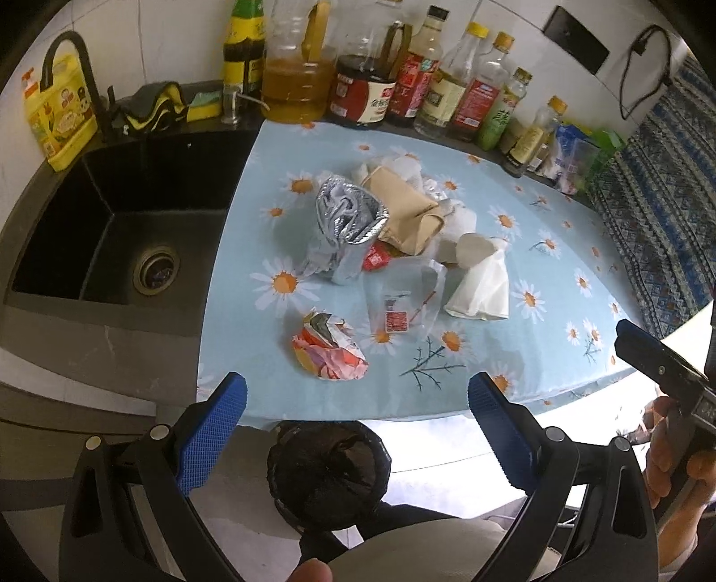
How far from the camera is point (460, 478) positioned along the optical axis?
100.0cm

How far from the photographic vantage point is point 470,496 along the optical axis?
97.0cm

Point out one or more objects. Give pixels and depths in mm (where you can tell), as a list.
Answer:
- crumpled colourful wrapper (329, 347): 200 mm
- daisy-print tablecloth (313, 394): 220 mm
- black-lined bin (326, 479): 563 mm
- black sink (120, 233)
- clear plastic wrapper (402, 305)
- silver foil bag (344, 220): 207 mm

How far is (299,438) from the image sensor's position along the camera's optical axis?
0.51 m

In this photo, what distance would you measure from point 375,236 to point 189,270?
1.288 ft

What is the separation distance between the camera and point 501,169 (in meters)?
0.46

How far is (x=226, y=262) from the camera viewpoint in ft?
0.81

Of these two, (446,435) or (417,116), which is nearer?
(417,116)

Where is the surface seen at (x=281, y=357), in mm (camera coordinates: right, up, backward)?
(-67, -50, -226)

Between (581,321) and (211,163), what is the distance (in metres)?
0.67

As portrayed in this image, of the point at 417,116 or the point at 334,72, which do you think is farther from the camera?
the point at 417,116

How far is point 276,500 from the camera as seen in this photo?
16.31 inches

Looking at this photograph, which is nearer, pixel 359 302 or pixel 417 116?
pixel 359 302

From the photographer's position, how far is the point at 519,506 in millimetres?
964

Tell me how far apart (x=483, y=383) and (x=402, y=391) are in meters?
0.15

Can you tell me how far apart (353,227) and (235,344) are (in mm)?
140

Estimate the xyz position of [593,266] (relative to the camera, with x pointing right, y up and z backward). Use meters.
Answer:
(0.480, 0.067, -0.414)

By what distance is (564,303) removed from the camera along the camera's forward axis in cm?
33.8
